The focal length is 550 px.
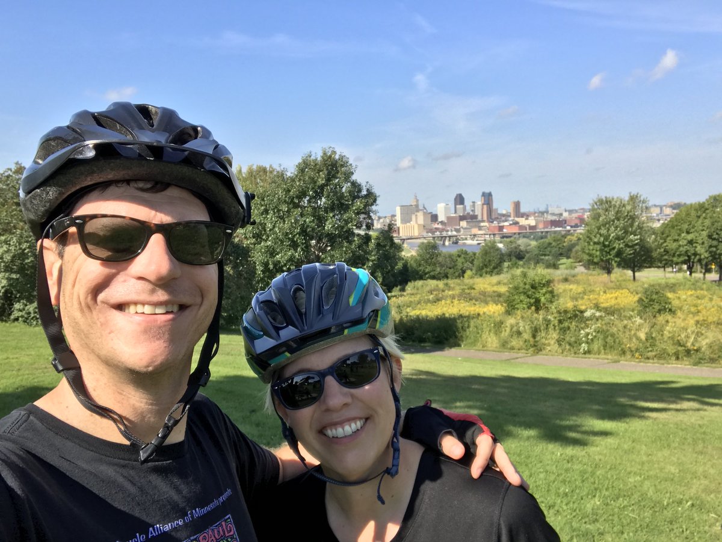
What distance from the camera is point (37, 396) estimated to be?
304 inches

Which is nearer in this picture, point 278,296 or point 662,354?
point 278,296

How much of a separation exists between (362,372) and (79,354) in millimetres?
1015

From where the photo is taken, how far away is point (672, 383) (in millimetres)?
13586

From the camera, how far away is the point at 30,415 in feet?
5.14

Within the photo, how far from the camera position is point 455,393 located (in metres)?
10.6

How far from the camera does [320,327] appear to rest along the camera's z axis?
2.15 metres

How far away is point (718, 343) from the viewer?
17547 mm

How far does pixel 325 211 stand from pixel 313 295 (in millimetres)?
18976

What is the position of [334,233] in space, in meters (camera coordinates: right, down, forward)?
(-1.00, -1.42, 20.77)

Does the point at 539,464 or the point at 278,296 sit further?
the point at 539,464

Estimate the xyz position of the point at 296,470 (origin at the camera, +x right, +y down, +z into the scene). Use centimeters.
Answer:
(-32, 98, 268)

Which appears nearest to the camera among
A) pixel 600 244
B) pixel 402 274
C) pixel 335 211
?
pixel 335 211

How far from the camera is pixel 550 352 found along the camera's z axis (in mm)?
19609

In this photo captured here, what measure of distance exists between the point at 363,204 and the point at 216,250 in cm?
1954

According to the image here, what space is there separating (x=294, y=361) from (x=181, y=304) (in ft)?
2.08

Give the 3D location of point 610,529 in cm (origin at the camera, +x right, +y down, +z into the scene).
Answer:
(220, 228, 481)

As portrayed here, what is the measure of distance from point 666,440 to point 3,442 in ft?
27.2

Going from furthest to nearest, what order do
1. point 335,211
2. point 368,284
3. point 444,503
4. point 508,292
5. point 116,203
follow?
point 508,292 > point 335,211 > point 368,284 > point 444,503 > point 116,203

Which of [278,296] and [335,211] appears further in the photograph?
[335,211]

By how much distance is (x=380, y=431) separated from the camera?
2.16 metres

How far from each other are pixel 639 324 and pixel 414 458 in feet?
64.0

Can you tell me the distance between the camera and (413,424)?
2.38 metres
